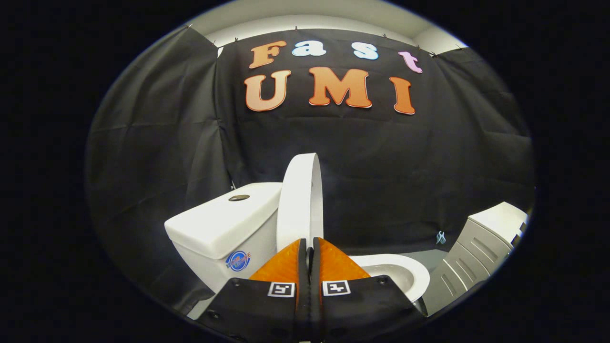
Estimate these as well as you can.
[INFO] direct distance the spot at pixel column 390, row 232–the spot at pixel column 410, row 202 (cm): 34
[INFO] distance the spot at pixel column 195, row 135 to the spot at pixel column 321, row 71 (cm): 106
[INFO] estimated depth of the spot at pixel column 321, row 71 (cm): 86
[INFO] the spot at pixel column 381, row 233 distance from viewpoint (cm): 109
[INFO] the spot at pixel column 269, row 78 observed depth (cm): 93
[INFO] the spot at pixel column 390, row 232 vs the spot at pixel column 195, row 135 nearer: spot at pixel column 195, row 135
